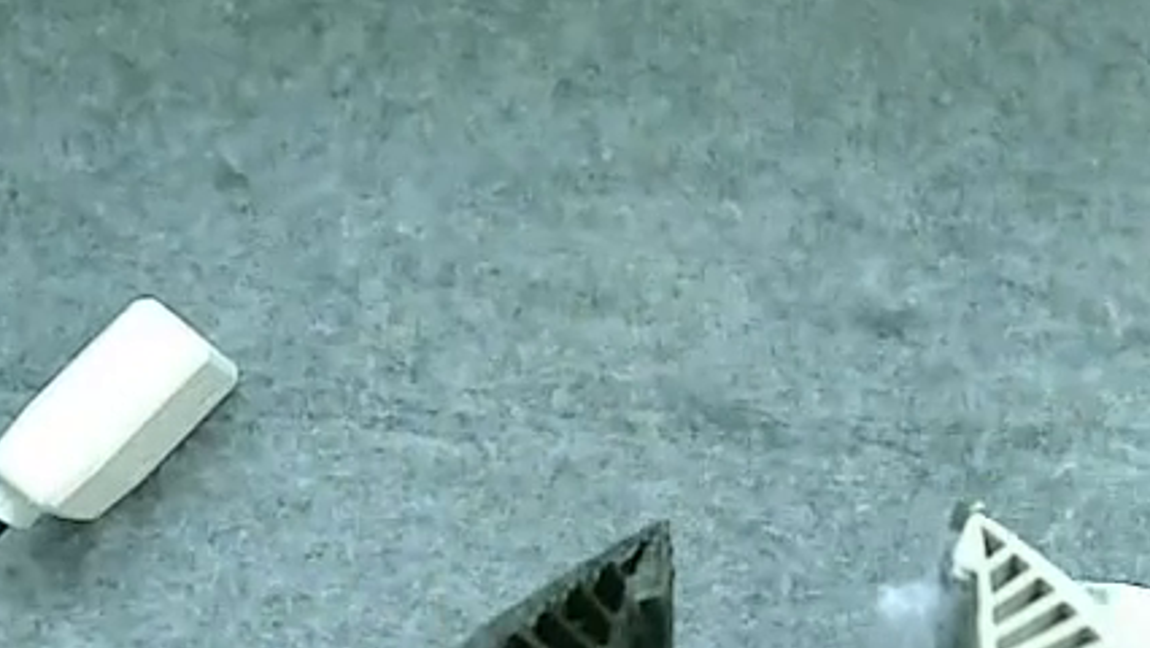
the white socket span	4.9 centimetres
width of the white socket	2.8 centimetres
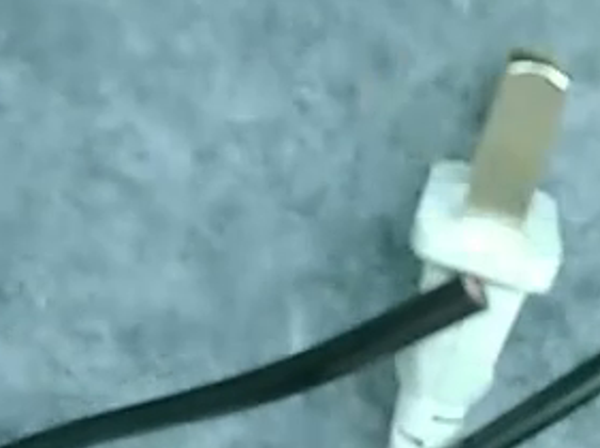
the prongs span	1.8 centimetres
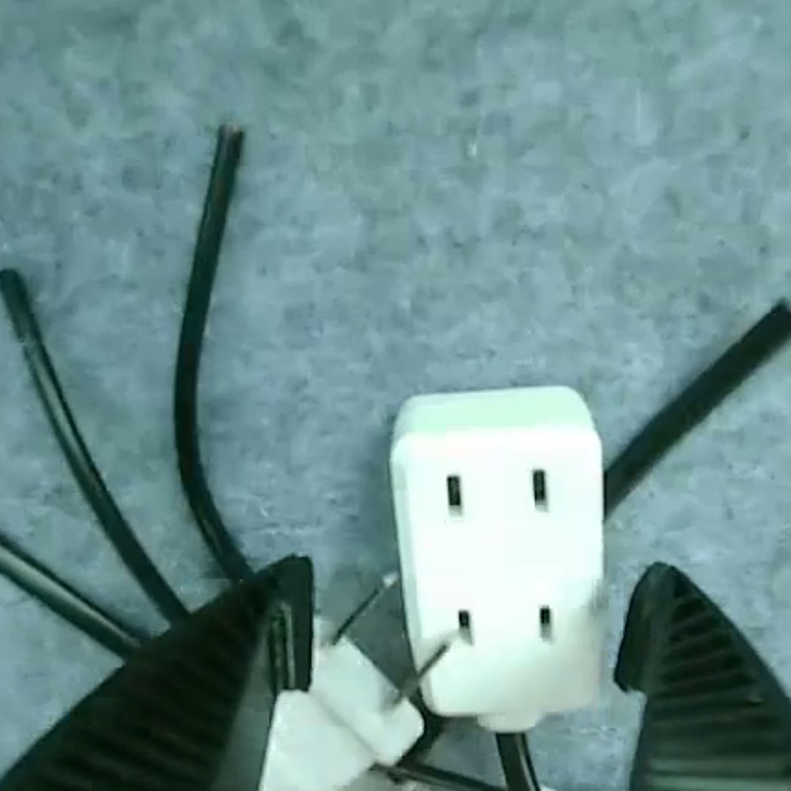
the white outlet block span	5.8 centimetres
